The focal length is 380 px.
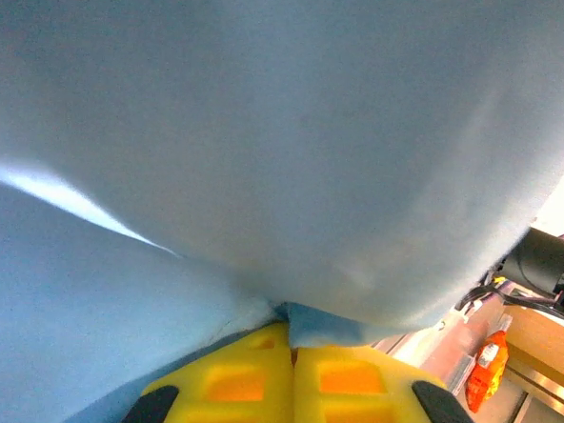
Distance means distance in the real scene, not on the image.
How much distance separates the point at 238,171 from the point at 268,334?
0.04m

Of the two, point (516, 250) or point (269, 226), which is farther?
point (516, 250)

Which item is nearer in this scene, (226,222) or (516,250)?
(226,222)

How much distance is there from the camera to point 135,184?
0.231 ft

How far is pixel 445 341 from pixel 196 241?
0.42 meters

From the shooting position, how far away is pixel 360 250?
0.293 ft

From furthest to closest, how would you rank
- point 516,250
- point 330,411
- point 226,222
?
point 516,250
point 226,222
point 330,411

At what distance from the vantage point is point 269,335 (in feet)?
0.28

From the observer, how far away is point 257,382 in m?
0.07

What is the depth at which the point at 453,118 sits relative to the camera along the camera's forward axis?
84 mm

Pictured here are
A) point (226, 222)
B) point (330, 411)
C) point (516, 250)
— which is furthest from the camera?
point (516, 250)

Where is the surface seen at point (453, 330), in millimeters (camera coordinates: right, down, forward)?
(200, 138, 432)

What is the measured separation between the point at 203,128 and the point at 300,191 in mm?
24

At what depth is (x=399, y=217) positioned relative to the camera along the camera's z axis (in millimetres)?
88

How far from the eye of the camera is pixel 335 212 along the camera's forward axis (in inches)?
3.35

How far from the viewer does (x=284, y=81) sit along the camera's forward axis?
73 millimetres

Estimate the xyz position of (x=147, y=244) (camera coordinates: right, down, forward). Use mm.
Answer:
(-27, 6, 75)

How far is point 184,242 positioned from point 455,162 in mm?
64

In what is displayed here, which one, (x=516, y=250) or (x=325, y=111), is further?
(x=516, y=250)

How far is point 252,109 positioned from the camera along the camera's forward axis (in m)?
0.07

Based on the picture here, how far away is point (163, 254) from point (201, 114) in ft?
0.10

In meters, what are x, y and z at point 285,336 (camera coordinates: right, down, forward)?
(0.001, 0.028, 0.084)
